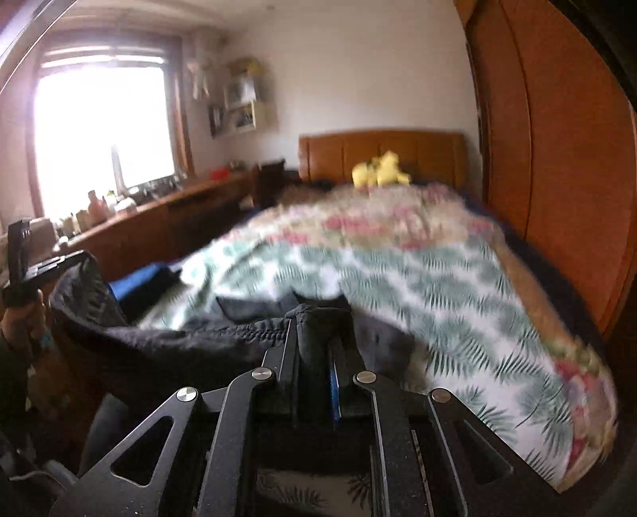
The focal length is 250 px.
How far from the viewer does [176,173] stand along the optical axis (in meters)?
1.924

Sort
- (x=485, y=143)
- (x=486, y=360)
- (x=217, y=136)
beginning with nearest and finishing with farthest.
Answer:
(x=486, y=360), (x=485, y=143), (x=217, y=136)

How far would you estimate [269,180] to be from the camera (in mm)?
1739

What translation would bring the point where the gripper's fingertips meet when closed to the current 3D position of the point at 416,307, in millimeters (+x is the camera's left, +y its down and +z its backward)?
(-251, 69, -420)

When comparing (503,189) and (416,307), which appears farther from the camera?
(503,189)

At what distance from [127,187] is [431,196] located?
7.596 feet

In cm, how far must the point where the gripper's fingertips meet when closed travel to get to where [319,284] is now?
59.4

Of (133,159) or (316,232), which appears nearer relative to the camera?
(316,232)

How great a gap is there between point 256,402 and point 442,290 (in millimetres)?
630

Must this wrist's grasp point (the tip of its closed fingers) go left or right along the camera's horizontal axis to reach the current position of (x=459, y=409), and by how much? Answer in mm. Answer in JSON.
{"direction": "right", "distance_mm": 44}

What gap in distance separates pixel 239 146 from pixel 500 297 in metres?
2.653

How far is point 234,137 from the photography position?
232.9cm

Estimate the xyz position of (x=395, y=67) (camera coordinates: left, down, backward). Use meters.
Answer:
(-0.723, -1.696, -1.520)

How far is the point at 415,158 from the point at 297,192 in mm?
1016

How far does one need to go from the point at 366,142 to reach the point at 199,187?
56.45 inches

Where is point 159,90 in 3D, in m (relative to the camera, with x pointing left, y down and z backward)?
(1.433, -1.633, -1.537)

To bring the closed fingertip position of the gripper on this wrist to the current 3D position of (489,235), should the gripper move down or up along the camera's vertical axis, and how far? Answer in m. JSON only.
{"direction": "up", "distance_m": 0.143}

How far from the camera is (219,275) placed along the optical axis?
826 mm

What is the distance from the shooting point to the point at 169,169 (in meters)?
1.891

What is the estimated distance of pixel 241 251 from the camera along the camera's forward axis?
1005mm

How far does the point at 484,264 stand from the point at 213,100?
267.3 cm

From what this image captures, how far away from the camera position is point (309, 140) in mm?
2062

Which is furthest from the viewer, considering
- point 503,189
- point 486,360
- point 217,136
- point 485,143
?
point 217,136

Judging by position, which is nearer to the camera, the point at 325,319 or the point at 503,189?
the point at 325,319

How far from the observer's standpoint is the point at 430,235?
0.929 meters

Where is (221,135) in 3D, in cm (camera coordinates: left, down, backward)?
(93.6, -132.7, -216.0)

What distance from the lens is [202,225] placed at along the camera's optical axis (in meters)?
1.718
